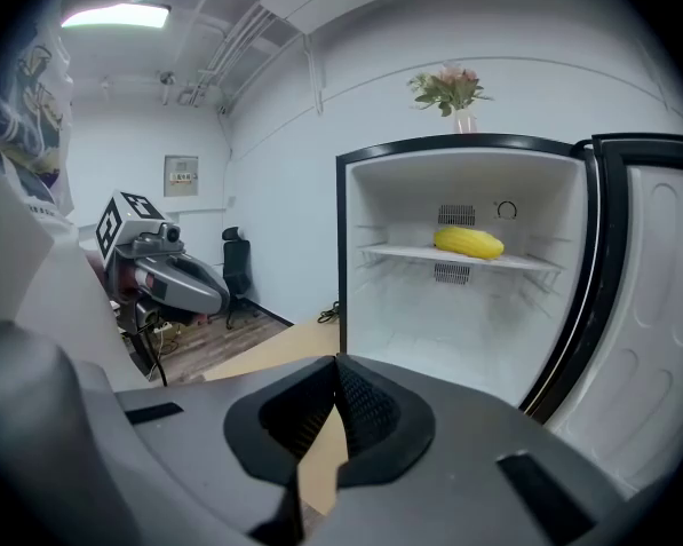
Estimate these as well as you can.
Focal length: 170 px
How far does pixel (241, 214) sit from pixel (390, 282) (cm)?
221.5cm

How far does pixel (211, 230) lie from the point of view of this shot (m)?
2.049m

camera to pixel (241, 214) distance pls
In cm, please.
198.8cm

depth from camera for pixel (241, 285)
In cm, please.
201.5cm

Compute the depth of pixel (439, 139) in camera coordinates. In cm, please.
19.0cm

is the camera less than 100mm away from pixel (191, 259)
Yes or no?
No

